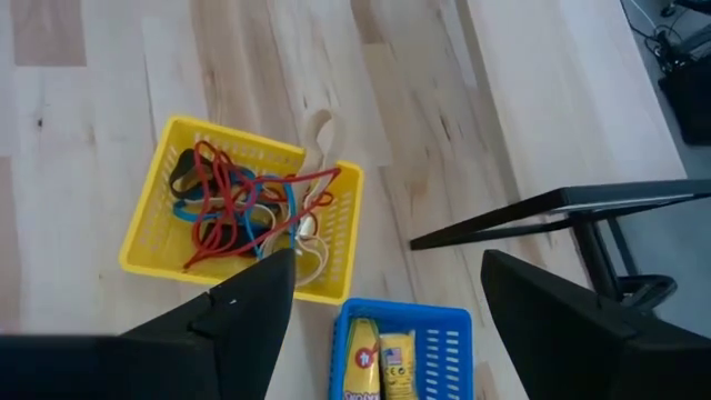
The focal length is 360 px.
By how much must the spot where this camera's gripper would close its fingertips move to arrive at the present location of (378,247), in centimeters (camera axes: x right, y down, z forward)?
(1.1, 2.6, 24.2)

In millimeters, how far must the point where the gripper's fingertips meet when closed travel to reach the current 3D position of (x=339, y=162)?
193

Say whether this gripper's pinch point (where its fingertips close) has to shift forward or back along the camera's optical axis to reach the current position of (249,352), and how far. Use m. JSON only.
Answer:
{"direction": "back", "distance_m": 0.037}

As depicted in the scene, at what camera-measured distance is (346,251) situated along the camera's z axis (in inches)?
11.07

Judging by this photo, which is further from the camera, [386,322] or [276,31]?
[276,31]

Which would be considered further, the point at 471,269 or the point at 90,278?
the point at 471,269

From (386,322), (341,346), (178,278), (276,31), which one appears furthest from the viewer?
(276,31)

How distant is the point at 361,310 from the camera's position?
283mm

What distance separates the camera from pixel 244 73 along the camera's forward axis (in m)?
0.350

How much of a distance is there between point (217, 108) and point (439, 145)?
0.784 feet

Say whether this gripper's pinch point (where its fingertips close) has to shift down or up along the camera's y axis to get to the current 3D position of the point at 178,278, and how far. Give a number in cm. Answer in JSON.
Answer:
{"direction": "down", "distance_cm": 3.1}

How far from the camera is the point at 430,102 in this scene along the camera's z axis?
426mm

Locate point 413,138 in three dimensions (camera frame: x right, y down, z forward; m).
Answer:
(0.065, -0.070, 0.403)

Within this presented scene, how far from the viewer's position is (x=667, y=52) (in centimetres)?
248.8

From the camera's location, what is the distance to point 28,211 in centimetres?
25.8

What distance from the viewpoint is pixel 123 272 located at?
0.269 m

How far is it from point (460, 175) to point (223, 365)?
383mm

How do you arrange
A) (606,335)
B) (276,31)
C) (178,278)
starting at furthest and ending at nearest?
(276,31) > (178,278) > (606,335)

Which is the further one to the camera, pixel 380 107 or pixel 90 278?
pixel 380 107

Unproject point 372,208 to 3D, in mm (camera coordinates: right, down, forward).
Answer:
(17, 7, 361)

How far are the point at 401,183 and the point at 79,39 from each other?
0.316 metres

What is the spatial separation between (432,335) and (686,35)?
3507 mm

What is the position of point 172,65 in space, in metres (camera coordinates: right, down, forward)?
(-0.167, -0.124, 0.326)

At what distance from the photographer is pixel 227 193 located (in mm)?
276

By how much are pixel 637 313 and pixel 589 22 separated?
0.357 meters

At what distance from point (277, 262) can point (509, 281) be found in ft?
0.192

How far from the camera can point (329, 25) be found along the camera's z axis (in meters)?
0.403
